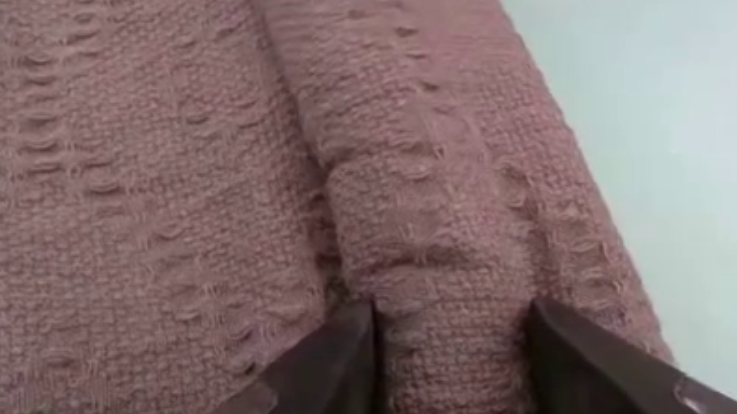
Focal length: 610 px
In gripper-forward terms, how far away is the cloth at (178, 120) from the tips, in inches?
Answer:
Approximately 1.8 in.
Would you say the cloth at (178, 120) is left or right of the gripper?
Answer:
Should be left.
